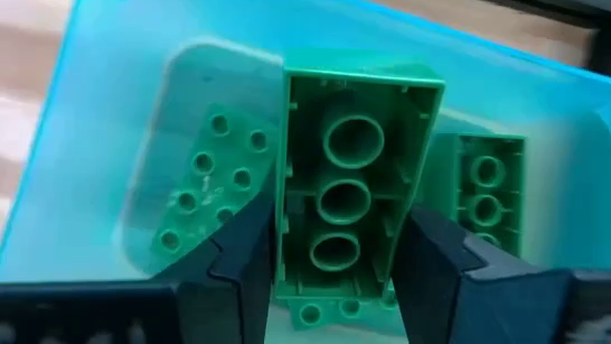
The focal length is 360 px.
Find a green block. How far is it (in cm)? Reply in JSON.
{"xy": [362, 103], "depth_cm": 8.0}
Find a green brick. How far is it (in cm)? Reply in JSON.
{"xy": [473, 175], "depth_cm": 15.5}
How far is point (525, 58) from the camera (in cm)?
12.0
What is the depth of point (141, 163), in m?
0.16
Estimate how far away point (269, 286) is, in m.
0.09
